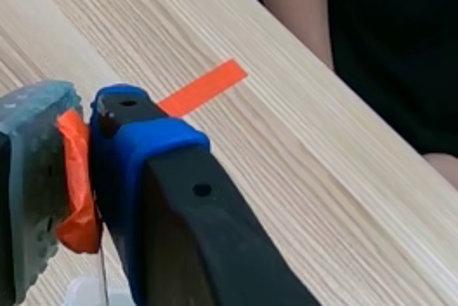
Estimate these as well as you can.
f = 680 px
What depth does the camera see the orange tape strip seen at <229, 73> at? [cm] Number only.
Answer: 53.6
